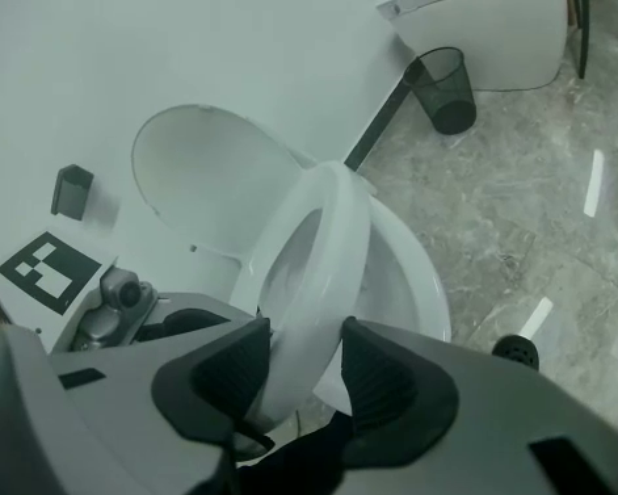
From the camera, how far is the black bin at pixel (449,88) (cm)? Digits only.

42.9

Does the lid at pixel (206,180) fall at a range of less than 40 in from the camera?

yes

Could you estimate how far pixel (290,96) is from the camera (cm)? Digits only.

63.0

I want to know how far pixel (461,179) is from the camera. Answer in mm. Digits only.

549

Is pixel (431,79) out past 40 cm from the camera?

yes

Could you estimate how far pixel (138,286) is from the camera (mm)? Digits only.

116

